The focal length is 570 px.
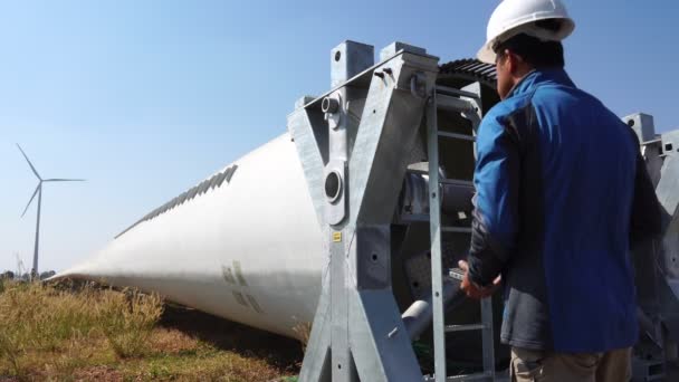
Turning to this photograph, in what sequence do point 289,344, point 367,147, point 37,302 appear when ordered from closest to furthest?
point 367,147
point 289,344
point 37,302

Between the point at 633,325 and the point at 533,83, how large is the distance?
86 cm

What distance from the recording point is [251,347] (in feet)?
24.2

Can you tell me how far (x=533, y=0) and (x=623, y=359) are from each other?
1274mm

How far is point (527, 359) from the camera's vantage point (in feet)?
5.78

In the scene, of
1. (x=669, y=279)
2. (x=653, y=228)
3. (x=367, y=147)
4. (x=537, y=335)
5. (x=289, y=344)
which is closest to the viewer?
(x=537, y=335)

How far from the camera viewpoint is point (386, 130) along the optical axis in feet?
8.91

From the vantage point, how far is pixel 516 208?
177 centimetres

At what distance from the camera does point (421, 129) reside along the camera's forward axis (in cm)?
383

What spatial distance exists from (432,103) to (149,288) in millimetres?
7830

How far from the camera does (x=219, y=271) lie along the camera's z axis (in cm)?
588

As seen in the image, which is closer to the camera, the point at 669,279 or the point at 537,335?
the point at 537,335

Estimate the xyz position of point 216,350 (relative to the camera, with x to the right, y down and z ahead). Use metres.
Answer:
(-1.64, 2.12, 7.57)

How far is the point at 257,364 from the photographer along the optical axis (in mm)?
6324

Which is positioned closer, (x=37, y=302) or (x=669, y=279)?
(x=669, y=279)

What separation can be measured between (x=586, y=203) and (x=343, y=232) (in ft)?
4.57

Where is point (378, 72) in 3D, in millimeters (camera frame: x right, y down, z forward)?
(189, -584, 2793)

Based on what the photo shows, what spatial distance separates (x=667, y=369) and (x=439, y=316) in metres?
2.76

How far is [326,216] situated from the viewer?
3.10m

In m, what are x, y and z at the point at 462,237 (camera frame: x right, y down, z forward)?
(0.83, 0.31, 3.81)

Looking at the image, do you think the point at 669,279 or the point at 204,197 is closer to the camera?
the point at 669,279

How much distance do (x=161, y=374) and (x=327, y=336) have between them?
368 centimetres

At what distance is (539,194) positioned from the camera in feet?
5.83
